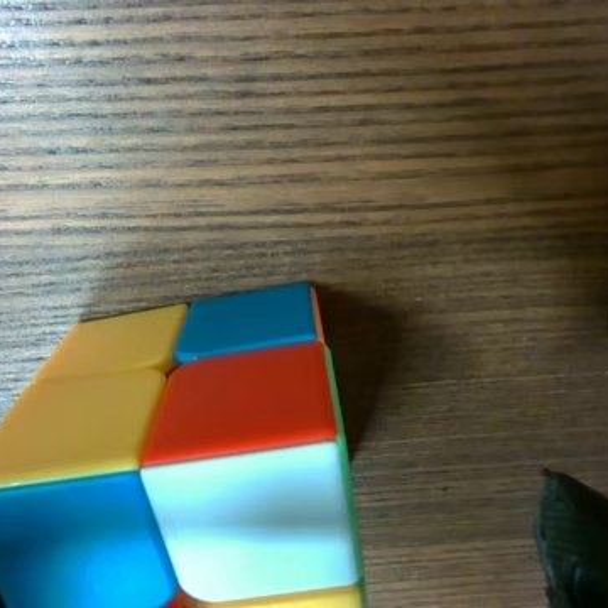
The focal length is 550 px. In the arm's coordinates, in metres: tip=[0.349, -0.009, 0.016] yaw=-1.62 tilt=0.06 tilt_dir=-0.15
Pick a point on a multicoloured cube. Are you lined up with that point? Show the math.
Multicoloured cube: at (152, 495)
Spot straight below the gripper: (289, 499)
Error right in the picture ≈ -0.017 m
Error up in the picture ≈ 0.020 m
Picture right, in the arm's axes = (cos(yaw), sin(yaw)) = (cos(-1.62), sin(-1.62)) = (-0.049, -0.999)
Picture up, in the arm's axes = (-sin(yaw), cos(yaw)) = (0.999, -0.049)
Move = error right × picture right + error up × picture up = -0.017 × (-0.049, -0.999) + 0.020 × (0.999, -0.049) = (0.021, 0.016) m
Goal = tip + move = (0.349, -0.009) + (0.021, 0.016) = (0.370, 0.007) m
Distance to move = √(0.021² + 0.016²) = 0.026 m
Lined up (within 0.02 m)? 0.026 ≥ 0.02, so no
